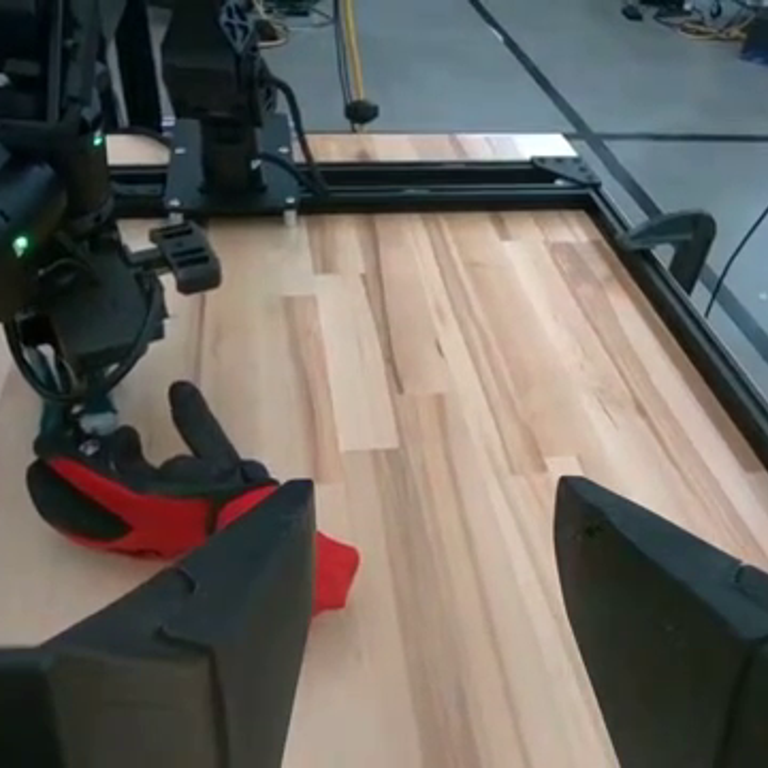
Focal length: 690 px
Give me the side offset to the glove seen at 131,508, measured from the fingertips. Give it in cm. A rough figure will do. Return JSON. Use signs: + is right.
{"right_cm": -14}
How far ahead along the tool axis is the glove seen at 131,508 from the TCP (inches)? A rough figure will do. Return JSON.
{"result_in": 9}
